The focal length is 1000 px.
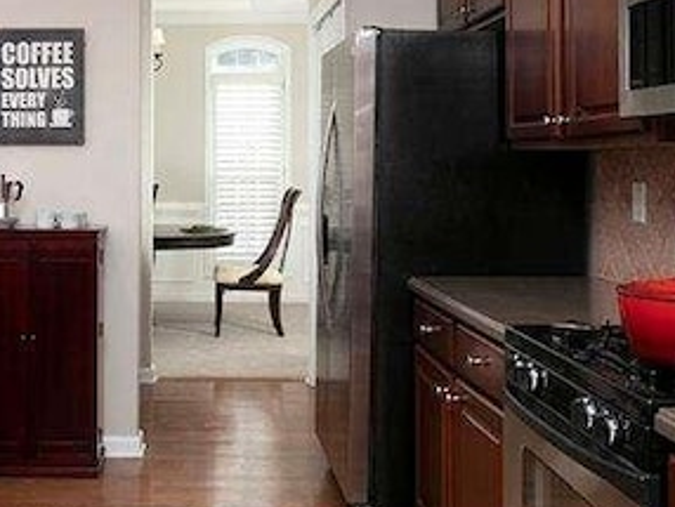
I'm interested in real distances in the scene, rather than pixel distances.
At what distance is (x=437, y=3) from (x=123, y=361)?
205cm

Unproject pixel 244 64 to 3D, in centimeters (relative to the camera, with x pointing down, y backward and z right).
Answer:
(-168, -876, -83)

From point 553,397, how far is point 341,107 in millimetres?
1806

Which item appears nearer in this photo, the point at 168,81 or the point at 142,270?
the point at 142,270

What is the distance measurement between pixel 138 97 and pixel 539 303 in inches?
81.1

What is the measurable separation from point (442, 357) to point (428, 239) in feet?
1.55

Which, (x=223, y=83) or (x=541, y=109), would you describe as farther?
(x=223, y=83)

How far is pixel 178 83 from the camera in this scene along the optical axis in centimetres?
867

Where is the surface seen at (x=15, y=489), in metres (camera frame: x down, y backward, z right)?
(0.92, -3.86, -1.26)

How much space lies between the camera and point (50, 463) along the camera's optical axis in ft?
13.2

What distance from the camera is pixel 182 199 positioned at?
28.7 ft

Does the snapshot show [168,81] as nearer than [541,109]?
No

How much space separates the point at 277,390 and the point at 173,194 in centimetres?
354

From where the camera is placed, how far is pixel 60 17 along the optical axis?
4.14 metres

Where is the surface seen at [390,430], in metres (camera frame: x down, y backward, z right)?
(0.59, -3.49, 0.17)

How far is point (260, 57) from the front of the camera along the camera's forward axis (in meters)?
8.78

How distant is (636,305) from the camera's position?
1943mm

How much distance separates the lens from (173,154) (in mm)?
8705

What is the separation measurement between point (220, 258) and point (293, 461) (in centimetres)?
482

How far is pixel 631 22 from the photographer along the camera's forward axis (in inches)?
94.1

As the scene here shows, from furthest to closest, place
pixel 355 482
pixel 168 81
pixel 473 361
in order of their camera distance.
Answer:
pixel 168 81, pixel 355 482, pixel 473 361

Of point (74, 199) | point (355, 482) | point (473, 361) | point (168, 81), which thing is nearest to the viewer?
point (473, 361)

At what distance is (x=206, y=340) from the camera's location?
692cm
